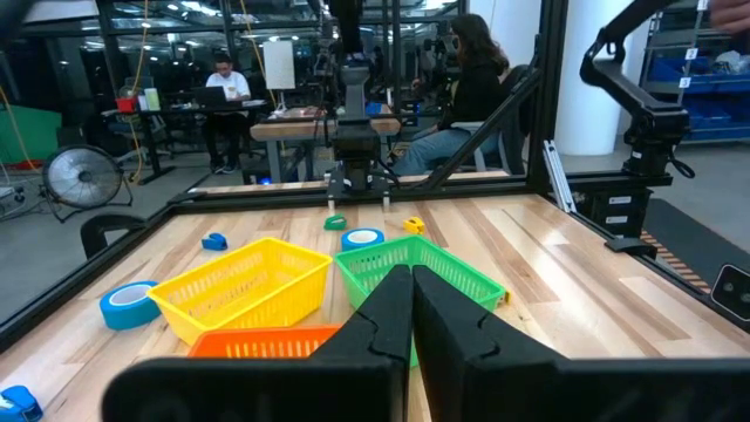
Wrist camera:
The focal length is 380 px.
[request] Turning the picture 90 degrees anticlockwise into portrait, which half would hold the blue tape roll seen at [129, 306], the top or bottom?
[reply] bottom
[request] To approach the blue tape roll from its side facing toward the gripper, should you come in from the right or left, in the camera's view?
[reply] right
